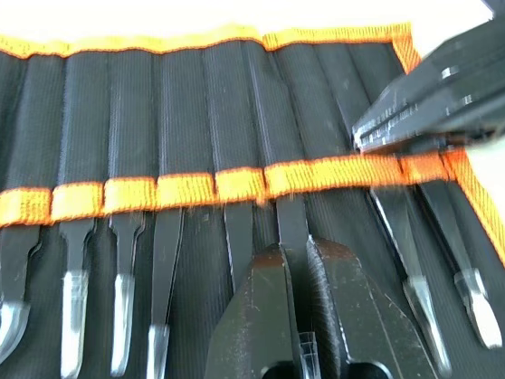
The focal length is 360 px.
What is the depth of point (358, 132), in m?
0.116
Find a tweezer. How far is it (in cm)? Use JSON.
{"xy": [292, 237], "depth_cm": 10.6}
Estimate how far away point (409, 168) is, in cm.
12.0
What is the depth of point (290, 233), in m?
0.106
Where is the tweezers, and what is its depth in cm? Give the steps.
Pixel: (123, 271)
Endpoints: (126, 214), (126, 368)
Size in the image = 368 - 214 = 154 px
Actual size ≈ 4.1 cm
Distance = focal length × actual size / size in the image = 360 × 4.1 / 154 = 9.6 cm
